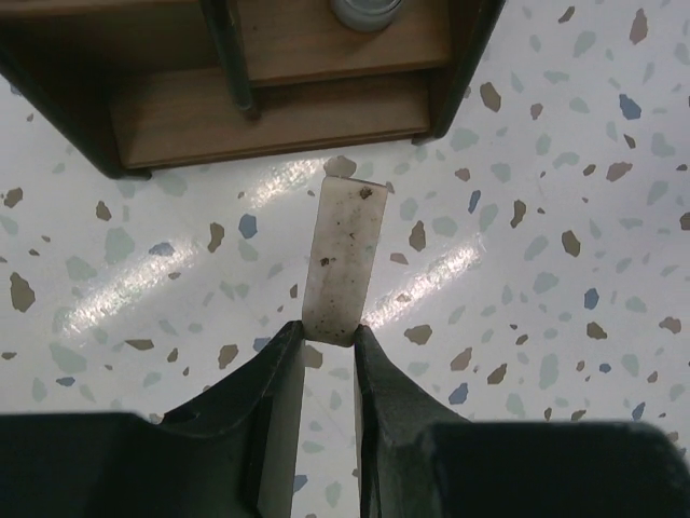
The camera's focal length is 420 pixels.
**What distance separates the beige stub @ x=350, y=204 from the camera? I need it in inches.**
It's 5.1 inches away.

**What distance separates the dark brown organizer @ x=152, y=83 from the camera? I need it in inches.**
It's 8.5 inches away.

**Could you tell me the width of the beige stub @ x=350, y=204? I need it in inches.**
0.8 inches, roughly.

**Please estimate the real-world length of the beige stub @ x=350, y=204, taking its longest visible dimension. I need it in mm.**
Roughly 54 millimeters.

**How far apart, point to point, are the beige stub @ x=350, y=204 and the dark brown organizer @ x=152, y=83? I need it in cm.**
Somewhere around 15.3 centimeters.

